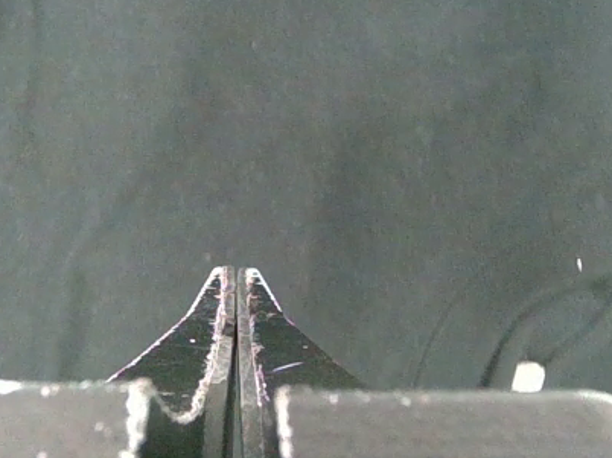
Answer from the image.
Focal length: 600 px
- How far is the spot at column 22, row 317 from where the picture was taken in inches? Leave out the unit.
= 9.5
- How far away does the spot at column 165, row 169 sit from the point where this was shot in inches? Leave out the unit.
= 9.0
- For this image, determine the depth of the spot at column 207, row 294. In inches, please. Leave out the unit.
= 4.8
